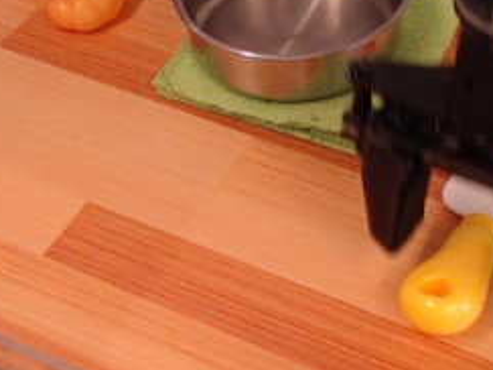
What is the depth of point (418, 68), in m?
0.40
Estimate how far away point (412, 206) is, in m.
0.43
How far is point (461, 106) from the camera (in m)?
0.38
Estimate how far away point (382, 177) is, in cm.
40.9
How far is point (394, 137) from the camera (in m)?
0.40
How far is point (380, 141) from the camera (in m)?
0.40
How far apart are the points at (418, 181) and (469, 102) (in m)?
0.06
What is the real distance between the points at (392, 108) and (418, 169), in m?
0.03
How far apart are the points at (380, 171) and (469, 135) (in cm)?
3.9
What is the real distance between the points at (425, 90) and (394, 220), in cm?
5.1
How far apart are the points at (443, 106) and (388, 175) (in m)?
0.03
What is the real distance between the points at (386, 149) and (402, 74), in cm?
2.5
